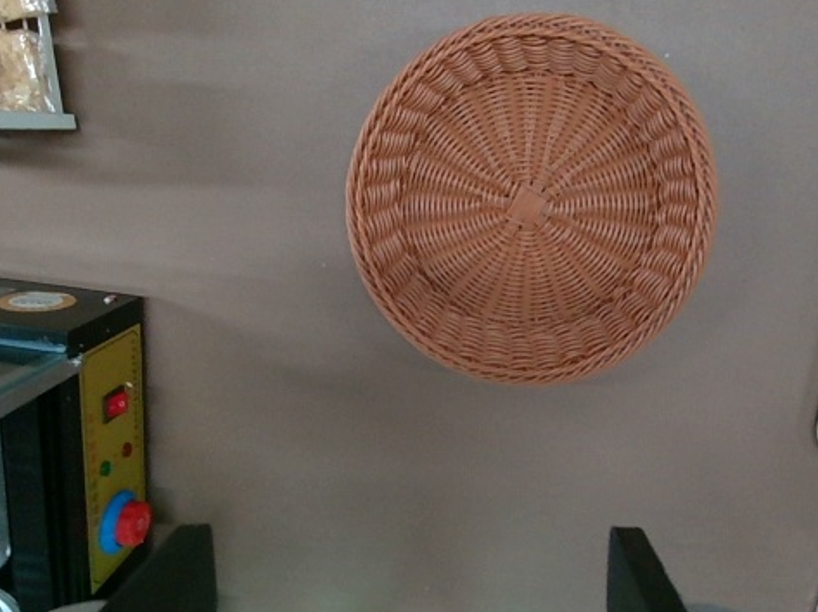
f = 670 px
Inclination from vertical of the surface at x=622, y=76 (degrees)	27°
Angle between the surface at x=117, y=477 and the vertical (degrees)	3°
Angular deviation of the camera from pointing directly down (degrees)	17°
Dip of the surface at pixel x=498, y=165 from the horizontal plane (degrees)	2°
